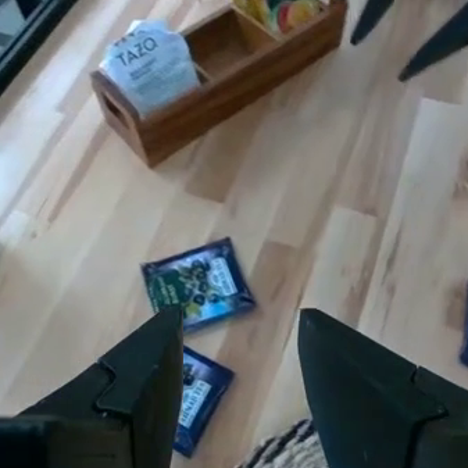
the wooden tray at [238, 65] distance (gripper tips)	34.7 cm.
